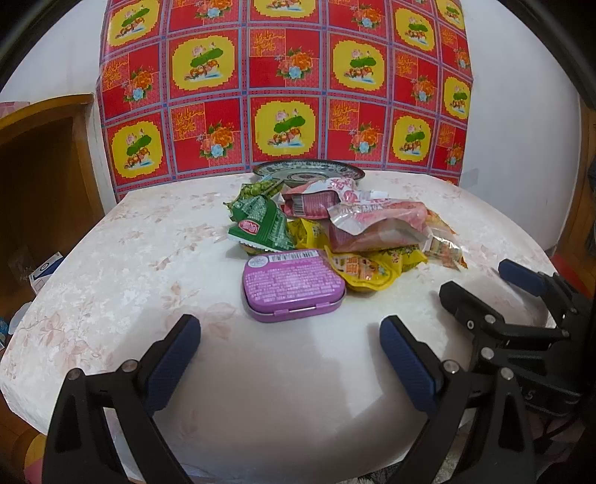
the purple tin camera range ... 4.9 inches
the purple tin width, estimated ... 2.1 inches
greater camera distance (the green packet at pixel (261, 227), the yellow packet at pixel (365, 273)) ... the green packet
